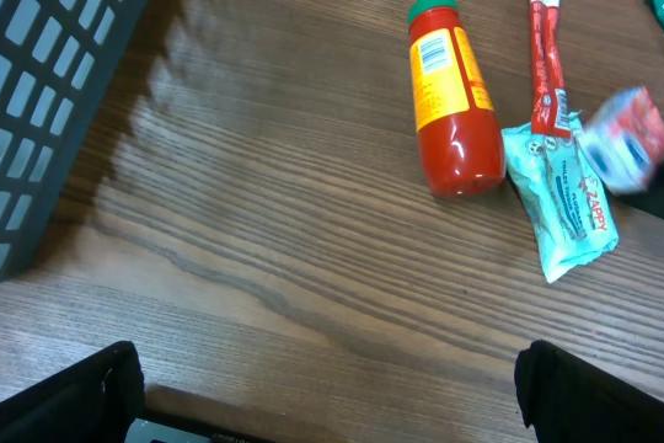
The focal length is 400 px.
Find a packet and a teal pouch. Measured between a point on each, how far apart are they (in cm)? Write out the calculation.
Packet: pixel (630, 135), depth ≈ 30.1 cm
Teal pouch: pixel (568, 203), depth ≈ 30.9 cm
Difference in the image plane ≈ 6.6 cm
Depth difference = 30.9 - 30.1 = 0.8 cm
Distance = sqrt(difference in the image plane^2 + depth difference^2) = sqrt(6.6^2 + 0.8^2) = 6.6 cm
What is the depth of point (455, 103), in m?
0.285
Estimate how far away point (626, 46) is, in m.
0.353
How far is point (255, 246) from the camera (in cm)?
33.0
